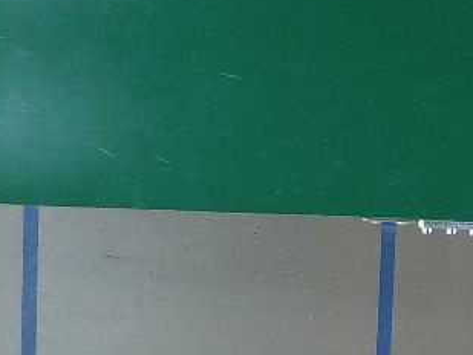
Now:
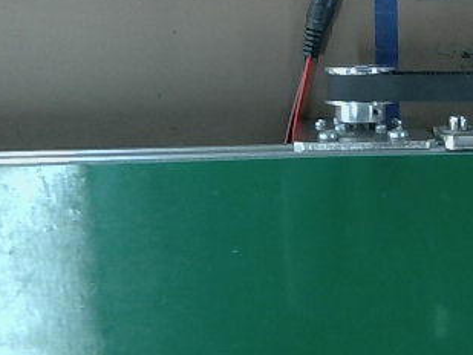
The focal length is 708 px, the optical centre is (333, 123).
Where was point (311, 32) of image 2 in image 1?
out of view
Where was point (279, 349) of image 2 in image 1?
[324, 84]
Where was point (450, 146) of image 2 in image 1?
out of view
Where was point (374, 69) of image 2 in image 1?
out of view
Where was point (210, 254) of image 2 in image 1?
[287, 22]
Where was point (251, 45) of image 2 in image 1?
out of view
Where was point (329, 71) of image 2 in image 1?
out of view
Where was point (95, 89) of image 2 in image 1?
out of view
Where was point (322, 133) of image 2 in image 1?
out of view
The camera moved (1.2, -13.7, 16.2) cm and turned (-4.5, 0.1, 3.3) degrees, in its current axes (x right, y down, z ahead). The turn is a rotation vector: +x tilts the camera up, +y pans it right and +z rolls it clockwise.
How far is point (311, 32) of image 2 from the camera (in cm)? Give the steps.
In image 1: out of view, so can't triangulate
Estimated depth ~ 29.9 cm
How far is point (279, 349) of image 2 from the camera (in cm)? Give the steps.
In image 1: (324, 84)
Lens distortion: small
Corrected for the turn = (324, 84) rotated by (4.5, -0.1, -3.3) degrees = (319, 29)
Parallax in y = 29 - 349 = -320 px
Pixels from centre = 29 - 123 = -94 px
Depth = (focal length * move down - pixels from centre * move ahead) / parallax = (708 * (-13.7) - (-94) * 16.2) / (-320) = (-9699.6 - (-1522.8)) / (-320) = -8176.8 / (-320) = 25.6 cm
